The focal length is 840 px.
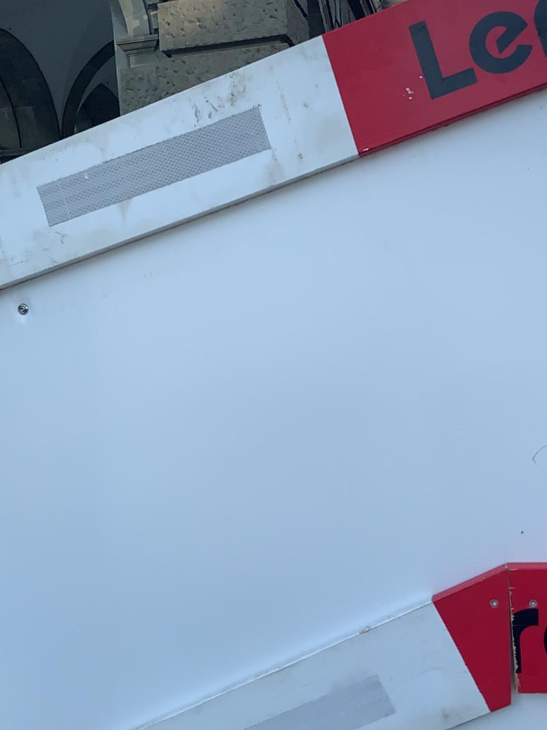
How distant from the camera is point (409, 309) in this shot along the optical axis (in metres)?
1.00

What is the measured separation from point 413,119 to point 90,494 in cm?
63

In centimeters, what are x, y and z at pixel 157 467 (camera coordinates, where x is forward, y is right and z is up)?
(109, -15, -13)

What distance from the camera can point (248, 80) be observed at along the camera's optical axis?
1005mm

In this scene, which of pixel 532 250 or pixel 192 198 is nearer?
pixel 532 250

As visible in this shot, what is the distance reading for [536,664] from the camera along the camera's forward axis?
976 millimetres

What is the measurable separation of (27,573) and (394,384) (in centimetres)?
56

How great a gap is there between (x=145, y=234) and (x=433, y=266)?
36cm

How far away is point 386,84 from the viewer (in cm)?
97

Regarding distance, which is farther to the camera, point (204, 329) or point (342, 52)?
point (204, 329)

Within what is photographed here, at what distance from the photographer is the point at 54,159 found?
3.53ft

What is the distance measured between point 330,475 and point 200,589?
230mm

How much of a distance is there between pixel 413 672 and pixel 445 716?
0.22ft

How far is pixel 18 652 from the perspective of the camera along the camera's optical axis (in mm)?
1169

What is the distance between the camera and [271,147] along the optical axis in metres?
1.01

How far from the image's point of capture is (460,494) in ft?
3.29

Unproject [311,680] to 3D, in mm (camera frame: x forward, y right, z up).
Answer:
(1046, 46, -386)

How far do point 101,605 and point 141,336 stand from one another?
0.36m

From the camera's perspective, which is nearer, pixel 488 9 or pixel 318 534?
pixel 488 9

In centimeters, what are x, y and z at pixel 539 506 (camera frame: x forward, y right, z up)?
(98, 31, -17)

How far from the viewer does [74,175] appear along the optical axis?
3.48 ft
